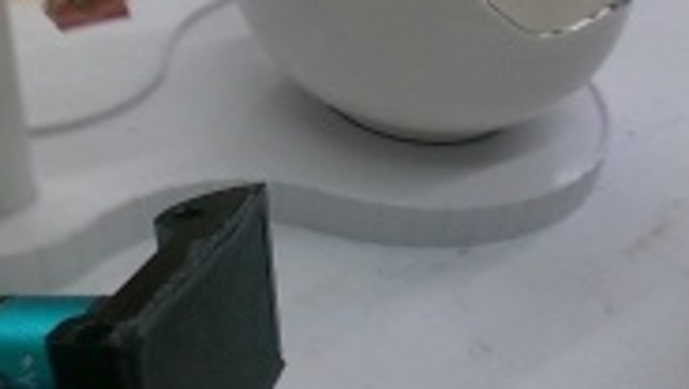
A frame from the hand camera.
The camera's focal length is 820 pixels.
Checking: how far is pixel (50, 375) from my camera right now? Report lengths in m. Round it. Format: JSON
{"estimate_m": 0.08}
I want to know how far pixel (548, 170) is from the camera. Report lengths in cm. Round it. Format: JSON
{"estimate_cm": 28}
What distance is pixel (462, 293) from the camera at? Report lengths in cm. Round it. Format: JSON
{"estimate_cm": 24}
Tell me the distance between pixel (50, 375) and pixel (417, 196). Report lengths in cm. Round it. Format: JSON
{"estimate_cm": 18}
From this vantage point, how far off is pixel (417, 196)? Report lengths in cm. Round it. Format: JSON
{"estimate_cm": 26}
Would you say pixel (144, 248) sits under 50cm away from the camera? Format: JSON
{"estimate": true}
